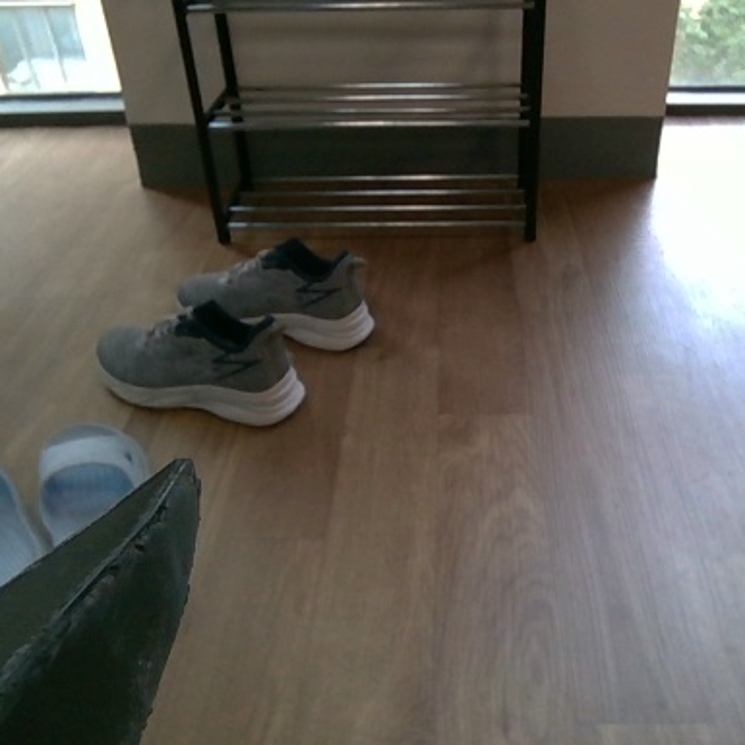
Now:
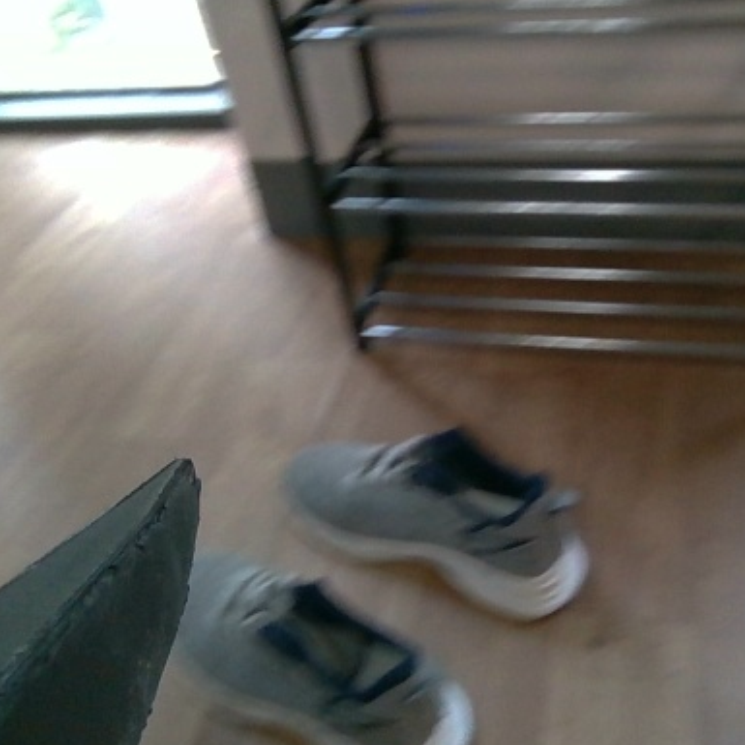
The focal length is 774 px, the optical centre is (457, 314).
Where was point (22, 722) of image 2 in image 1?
on the gripper
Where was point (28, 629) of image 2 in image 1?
on the gripper
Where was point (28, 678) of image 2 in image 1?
on the gripper
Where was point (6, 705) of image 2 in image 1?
on the gripper
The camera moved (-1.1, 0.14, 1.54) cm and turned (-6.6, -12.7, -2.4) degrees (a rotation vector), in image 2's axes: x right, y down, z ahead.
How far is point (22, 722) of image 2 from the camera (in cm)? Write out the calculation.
Same point in image 1: it moves with the camera, so can't triangulate
Estimated depth ≈ 6.4 cm
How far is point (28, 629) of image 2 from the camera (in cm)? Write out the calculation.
Same point in image 1: it moves with the camera, so can't triangulate
Estimated depth ≈ 6.7 cm
